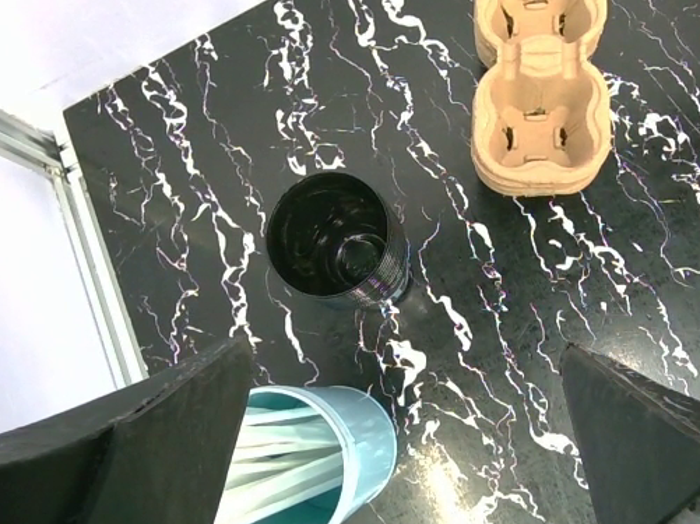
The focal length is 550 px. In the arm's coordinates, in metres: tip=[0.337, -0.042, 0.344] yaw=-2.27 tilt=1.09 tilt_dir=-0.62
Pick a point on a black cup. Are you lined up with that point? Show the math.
Black cup: at (334, 241)
Spot straight below the gripper: (470, 391)
Gap right in the image ≈ -0.105 m
Gap up in the image ≈ 0.118 m
Image right, in the arm's axes = (cos(yaw), sin(yaw)) = (cos(-2.27), sin(-2.27)) = (-0.644, -0.765)
Image up, in the arm's axes = (-sin(yaw), cos(yaw)) = (0.765, -0.644)
Move = gap right × image right + gap up × image up = -0.105 × (-0.644, -0.765) + 0.118 × (0.765, -0.644) = (0.158, 0.004) m
Goal = tip + move = (0.337, -0.042) + (0.158, 0.004) = (0.495, -0.038) m
Length of the move = √(0.158² + 0.004²) = 0.158 m
Lined up (within 0.02 m)? 0.158 ≥ 0.02, so no
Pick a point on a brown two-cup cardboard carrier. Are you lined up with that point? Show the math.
Brown two-cup cardboard carrier: at (542, 136)
Spot straight below the gripper: (470, 391)
Gap right in the image ≈ 0.068 m
Gap up in the image ≈ 0.216 m
Image right, in the arm's axes = (cos(yaw), sin(yaw)) = (cos(-2.27), sin(-2.27)) = (-0.644, -0.765)
Image up, in the arm's axes = (-sin(yaw), cos(yaw)) = (0.765, -0.644)
Move = gap right × image right + gap up × image up = 0.068 × (-0.644, -0.765) + 0.216 × (0.765, -0.644) = (0.121, -0.191) m
Goal = tip + move = (0.337, -0.042) + (0.121, -0.191) = (0.458, -0.233) m
Length of the move = √(0.121² + (-0.191)²) = 0.226 m
Lined up (within 0.02 m)? 0.226 ≥ 0.02, so no
